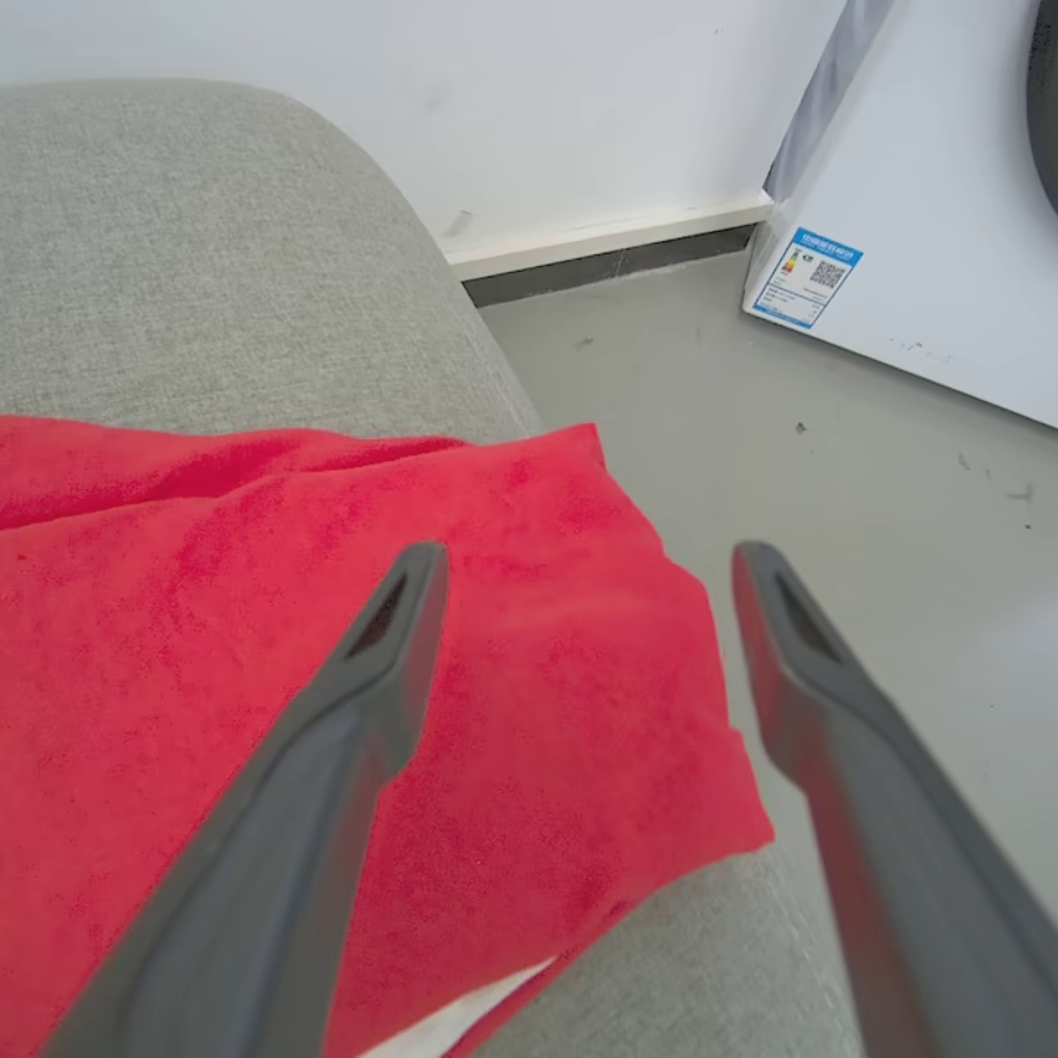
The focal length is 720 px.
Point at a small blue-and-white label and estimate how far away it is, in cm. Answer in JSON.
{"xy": [805, 278], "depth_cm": 76.7}
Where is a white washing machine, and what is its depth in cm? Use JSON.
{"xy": [964, 338], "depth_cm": 79.3}
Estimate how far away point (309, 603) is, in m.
0.169
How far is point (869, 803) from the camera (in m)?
0.067
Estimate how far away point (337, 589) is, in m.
0.173
